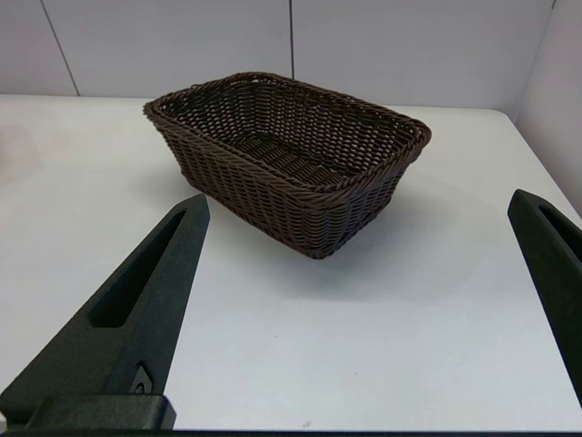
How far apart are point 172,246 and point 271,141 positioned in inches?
18.90

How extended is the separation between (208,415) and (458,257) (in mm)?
269

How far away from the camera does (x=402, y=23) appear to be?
0.602 metres

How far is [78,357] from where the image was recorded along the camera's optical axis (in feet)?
0.236

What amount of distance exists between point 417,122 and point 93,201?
0.393 metres

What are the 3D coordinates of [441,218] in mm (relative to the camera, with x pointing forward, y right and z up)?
(433, 171, 0)

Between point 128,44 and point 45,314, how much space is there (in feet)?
1.672

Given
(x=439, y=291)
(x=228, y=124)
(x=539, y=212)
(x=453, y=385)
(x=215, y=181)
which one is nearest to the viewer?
(x=539, y=212)

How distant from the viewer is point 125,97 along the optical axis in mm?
757

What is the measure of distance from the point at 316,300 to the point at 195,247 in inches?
9.95

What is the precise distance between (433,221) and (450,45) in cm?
35.0

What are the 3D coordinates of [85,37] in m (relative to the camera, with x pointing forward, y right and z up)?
(0.695, -0.347, 0.309)

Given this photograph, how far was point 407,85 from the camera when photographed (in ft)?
2.169

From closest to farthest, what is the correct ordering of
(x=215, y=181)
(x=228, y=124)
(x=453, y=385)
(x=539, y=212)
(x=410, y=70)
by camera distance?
(x=539, y=212) → (x=453, y=385) → (x=215, y=181) → (x=228, y=124) → (x=410, y=70)

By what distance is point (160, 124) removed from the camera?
0.435 metres

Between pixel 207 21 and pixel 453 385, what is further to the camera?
pixel 207 21

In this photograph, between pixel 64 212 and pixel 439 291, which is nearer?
pixel 439 291

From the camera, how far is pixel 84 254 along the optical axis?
0.420m

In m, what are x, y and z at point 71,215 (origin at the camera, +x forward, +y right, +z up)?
(0.473, -0.253, 0.003)

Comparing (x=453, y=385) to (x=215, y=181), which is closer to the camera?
(x=453, y=385)

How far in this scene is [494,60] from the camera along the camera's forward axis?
61.4 centimetres

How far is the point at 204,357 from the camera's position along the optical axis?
12.41 inches

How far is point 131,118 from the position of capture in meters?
0.687
